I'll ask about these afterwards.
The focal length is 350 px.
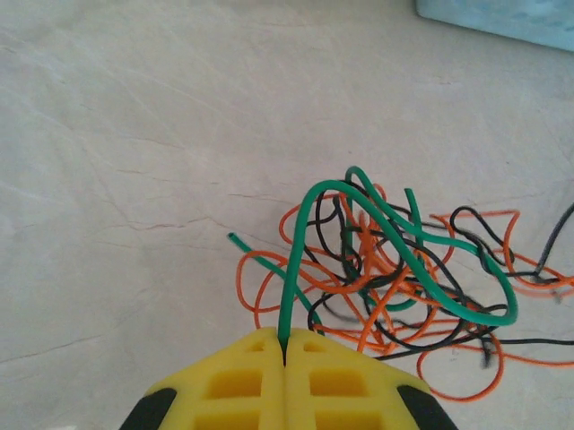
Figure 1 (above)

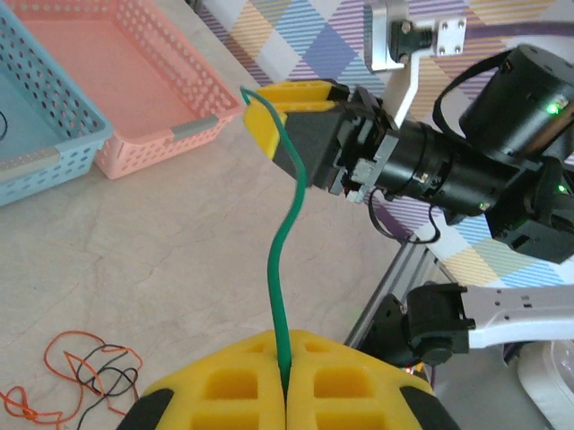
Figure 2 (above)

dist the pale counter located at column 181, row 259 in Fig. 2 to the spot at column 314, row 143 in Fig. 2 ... 255 millimetres
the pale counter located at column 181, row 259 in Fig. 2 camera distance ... 423 millimetres
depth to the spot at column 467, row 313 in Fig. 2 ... 415 millimetres
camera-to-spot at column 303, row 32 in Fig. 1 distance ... 200 millimetres
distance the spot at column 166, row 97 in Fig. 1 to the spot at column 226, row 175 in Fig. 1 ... 49 millimetres
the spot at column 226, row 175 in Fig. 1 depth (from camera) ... 179 millimetres
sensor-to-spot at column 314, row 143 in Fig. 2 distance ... 238 millimetres
